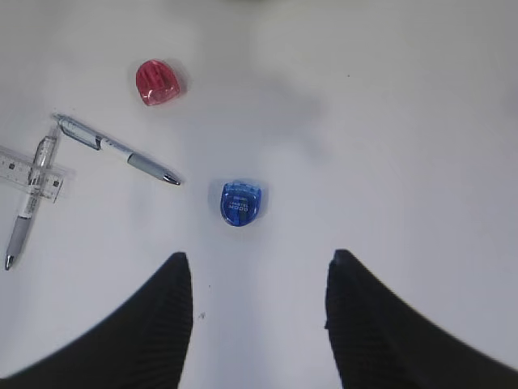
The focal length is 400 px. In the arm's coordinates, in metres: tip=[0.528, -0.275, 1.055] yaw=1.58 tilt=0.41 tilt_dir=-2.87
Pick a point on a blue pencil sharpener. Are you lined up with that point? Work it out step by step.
Blue pencil sharpener: pixel (238, 203)
Going straight down, the gripper lands at: (283, 197)
Gap right in the image ~ -0.041 m
Gap up in the image ~ -0.004 m
Image right, in the arm's axes = (cos(yaw), sin(yaw)) = (cos(1.58), sin(1.58)) = (-0.009, 1.000)
Image up, in the arm's axes = (-sin(yaw), cos(yaw)) = (-1.000, -0.009)
Move = gap right * image right + gap up * image up = -0.041 * (-0.009, 1.000) + (-0.004) * (-1.000, -0.009) = (0.004, -0.041) m
New position = tip + move = (0.528, -0.275) + (0.004, -0.041) = (0.532, -0.316) m
Distance to move = sqrt(0.004**2 + (-0.041)**2) = 0.041 m
Lined up (within 0.02 m)? 0.041 >= 0.02, so no
